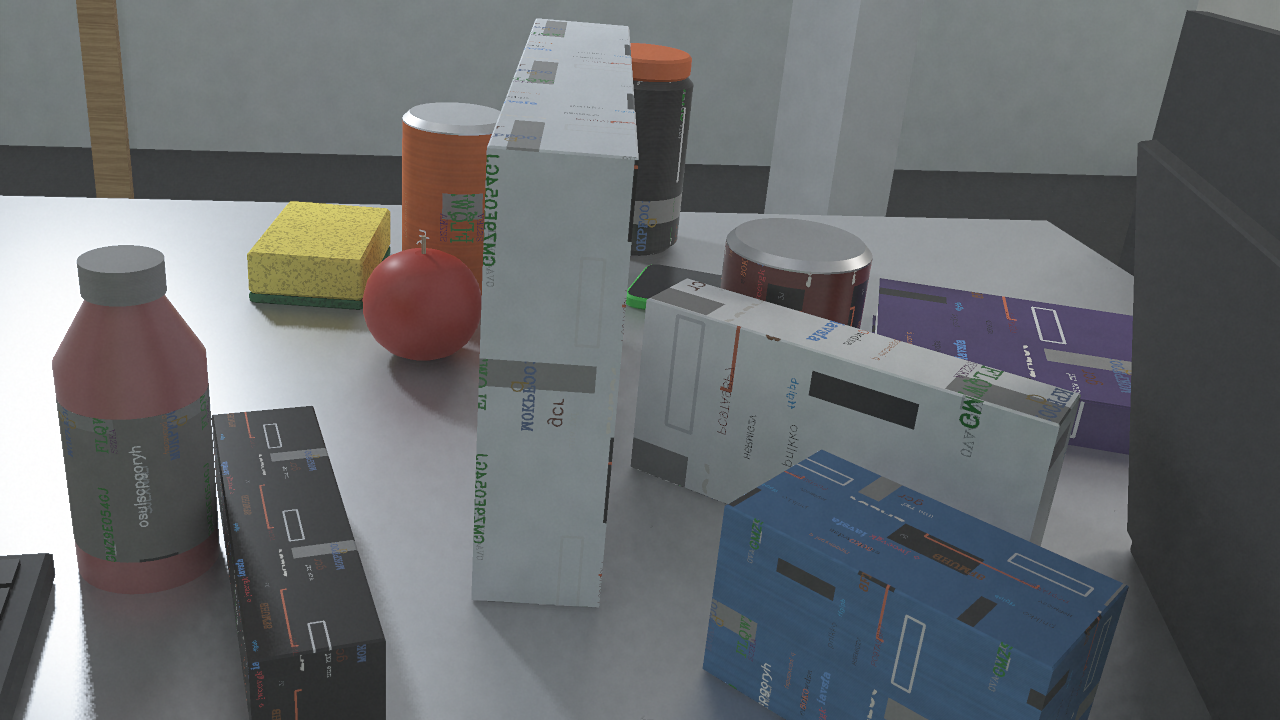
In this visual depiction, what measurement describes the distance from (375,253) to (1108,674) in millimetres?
509

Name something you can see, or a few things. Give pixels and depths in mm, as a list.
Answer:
- bottle (135,429): 442 mm

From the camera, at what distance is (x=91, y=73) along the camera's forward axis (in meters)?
3.093

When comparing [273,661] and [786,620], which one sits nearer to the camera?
[273,661]

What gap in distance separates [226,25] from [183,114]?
12.87 inches

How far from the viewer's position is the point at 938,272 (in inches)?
35.85

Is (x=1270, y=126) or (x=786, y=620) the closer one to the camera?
(x=786, y=620)

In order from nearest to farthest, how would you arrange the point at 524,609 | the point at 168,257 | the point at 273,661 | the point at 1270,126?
the point at 273,661
the point at 524,609
the point at 168,257
the point at 1270,126

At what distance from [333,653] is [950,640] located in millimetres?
202

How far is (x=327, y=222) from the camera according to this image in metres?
0.792

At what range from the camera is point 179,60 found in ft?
12.481

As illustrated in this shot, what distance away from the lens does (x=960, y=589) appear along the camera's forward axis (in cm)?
39.2

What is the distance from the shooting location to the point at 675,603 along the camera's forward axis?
19.55 inches

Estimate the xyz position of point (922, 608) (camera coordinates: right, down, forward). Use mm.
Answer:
(91, 80, 383)

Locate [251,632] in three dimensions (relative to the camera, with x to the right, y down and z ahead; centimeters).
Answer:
(-13.0, 9.1, 39.9)

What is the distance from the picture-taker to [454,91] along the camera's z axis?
4.031 m

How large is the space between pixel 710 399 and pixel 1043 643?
0.221 metres

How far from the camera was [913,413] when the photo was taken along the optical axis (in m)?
0.505
